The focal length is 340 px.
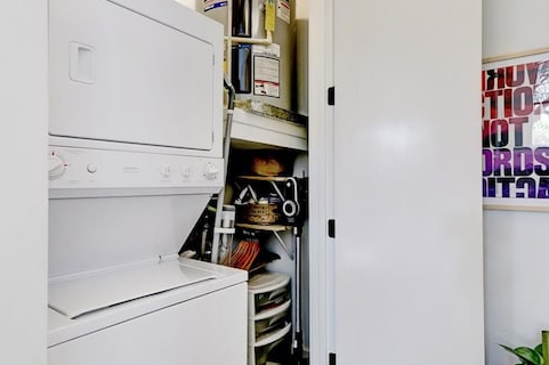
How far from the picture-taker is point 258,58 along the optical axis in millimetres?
1935

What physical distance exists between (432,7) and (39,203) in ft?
5.26

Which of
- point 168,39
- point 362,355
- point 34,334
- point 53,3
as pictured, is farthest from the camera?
point 362,355

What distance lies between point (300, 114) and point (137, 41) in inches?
48.1

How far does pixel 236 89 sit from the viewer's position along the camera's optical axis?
1.93 m

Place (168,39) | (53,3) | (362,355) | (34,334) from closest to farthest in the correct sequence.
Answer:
(34,334)
(53,3)
(168,39)
(362,355)

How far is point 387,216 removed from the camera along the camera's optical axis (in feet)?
5.15

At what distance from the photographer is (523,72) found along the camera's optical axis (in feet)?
4.66

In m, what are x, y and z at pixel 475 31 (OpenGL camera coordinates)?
(0.83, 0.62, -1.38)

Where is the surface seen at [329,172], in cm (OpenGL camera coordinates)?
(29, 5, -179)

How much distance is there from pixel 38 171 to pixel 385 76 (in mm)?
1423

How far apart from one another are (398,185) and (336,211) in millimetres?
347

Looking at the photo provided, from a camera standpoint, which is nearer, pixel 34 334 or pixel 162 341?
pixel 34 334

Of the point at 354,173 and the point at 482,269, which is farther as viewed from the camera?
the point at 354,173

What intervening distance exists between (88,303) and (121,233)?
0.37 m

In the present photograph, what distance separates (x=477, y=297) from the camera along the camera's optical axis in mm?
1357

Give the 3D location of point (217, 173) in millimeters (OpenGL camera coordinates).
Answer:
(-251, 37, -1533)

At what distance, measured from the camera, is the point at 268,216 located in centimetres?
215

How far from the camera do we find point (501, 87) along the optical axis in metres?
1.47

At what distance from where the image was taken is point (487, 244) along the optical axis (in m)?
1.51

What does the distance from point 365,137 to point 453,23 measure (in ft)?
1.95

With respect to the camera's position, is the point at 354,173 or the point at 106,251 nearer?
the point at 106,251

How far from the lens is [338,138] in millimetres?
1744
